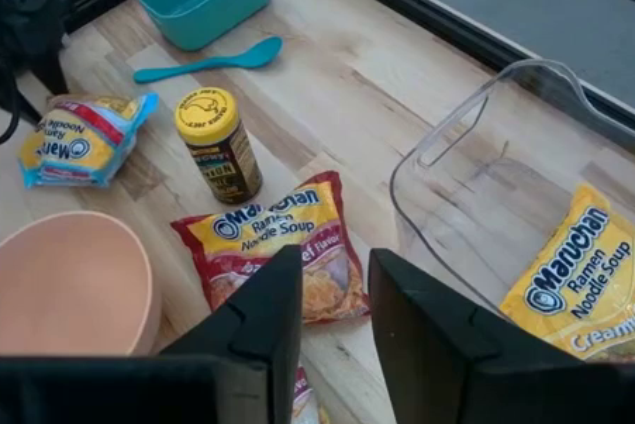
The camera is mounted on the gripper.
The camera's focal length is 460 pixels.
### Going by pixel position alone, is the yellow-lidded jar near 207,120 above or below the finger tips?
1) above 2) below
1

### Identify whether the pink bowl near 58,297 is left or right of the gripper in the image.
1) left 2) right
1

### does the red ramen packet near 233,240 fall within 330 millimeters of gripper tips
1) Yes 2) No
1

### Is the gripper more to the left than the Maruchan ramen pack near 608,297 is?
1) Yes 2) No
1

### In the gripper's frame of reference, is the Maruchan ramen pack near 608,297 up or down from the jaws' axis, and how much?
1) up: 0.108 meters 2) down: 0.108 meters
2

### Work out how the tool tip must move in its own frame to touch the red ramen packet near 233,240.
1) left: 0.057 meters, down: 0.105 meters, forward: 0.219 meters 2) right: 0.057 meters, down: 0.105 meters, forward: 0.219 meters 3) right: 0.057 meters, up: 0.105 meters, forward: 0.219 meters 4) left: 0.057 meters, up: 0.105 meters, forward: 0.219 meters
1

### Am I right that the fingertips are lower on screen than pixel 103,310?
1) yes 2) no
2

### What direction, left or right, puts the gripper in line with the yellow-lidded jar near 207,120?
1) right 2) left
2

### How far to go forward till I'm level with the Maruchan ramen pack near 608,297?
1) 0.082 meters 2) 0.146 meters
2

